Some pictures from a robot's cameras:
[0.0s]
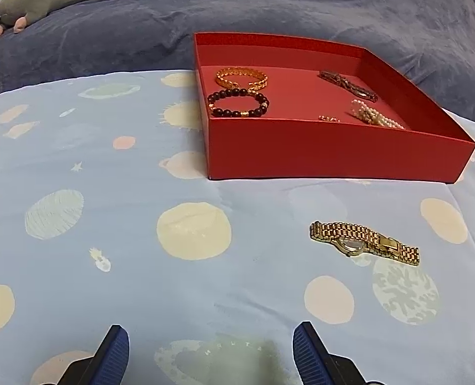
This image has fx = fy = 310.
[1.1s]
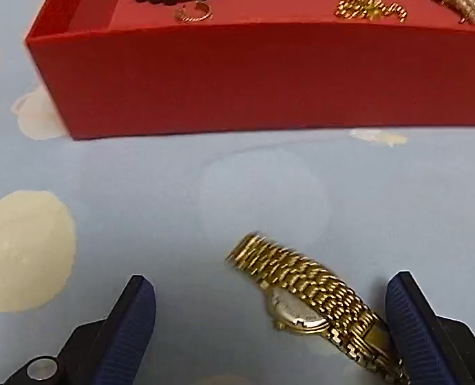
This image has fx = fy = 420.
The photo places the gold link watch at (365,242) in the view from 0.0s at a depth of 187 mm.
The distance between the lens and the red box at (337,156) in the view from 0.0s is 220 mm.
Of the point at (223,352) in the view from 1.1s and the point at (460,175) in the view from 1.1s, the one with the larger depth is the point at (460,175) in the view from 1.1s.
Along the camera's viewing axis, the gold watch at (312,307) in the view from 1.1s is 117 mm out.
